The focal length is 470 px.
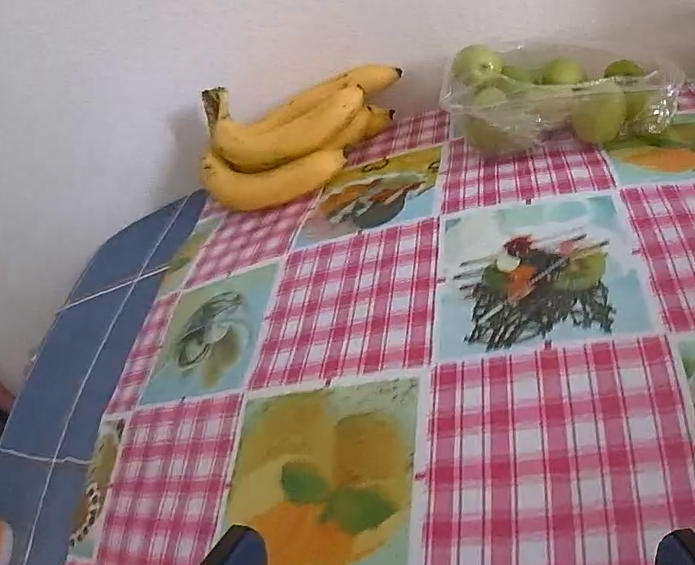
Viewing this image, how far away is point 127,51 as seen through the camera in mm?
498

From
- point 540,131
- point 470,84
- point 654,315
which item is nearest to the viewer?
point 654,315

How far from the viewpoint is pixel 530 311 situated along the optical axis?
9.47 inches

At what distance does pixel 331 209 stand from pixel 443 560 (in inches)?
11.92

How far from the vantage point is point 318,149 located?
17.17 inches

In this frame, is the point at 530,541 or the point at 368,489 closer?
the point at 530,541

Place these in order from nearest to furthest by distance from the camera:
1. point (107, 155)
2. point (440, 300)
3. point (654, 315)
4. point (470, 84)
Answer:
point (654, 315) < point (440, 300) < point (470, 84) < point (107, 155)

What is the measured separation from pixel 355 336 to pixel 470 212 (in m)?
0.118

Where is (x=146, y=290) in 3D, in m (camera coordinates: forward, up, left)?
(0.482, 0.002, 0.220)

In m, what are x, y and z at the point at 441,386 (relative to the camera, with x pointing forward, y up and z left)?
(0.232, -0.053, -0.048)

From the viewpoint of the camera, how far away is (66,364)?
484 millimetres

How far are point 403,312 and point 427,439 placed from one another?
89 mm

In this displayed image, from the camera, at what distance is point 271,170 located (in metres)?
0.451

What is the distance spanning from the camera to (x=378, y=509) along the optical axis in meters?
0.200

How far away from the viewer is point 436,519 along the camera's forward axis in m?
0.184

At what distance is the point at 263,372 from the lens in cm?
30.1

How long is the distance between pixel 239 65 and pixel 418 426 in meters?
0.451

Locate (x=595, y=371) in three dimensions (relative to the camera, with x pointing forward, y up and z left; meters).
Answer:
(0.198, -0.040, -0.117)

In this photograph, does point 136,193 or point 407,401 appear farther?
point 136,193

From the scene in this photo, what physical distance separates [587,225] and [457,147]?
16.5cm

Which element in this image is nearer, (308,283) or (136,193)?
(308,283)

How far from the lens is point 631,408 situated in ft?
0.579

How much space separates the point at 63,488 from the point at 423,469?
33.2 cm
